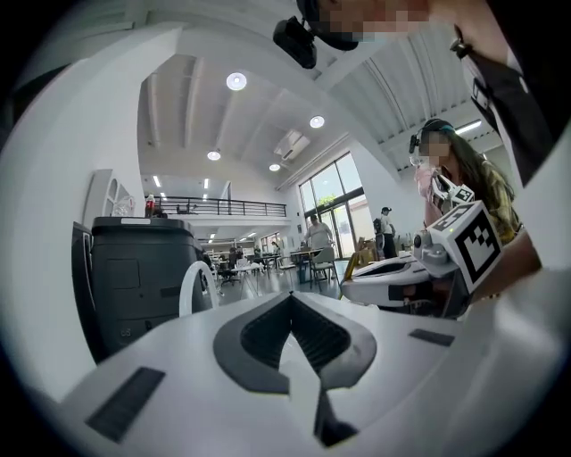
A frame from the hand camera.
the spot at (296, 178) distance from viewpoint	6.60 m.
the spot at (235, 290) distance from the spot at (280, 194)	5.45 m.
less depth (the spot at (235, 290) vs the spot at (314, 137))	The spot at (235, 290).
